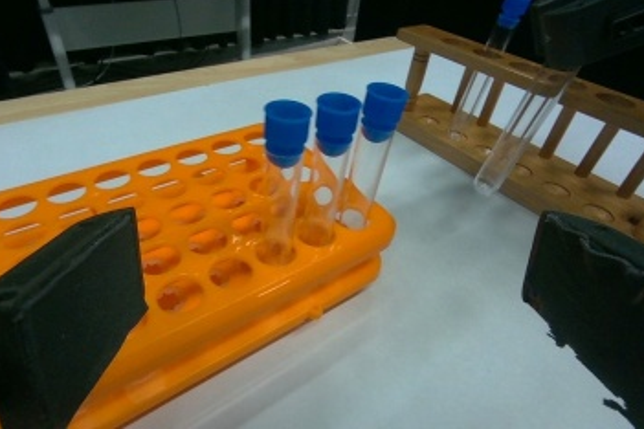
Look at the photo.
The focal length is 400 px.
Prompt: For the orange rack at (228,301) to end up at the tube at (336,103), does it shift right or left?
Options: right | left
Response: right

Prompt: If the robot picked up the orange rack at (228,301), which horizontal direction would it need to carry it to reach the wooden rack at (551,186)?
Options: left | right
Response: right

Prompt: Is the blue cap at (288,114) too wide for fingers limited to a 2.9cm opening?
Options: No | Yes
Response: No

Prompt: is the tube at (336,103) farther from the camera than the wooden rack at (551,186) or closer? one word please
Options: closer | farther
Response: closer

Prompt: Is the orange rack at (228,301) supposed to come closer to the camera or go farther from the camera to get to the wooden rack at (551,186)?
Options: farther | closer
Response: farther

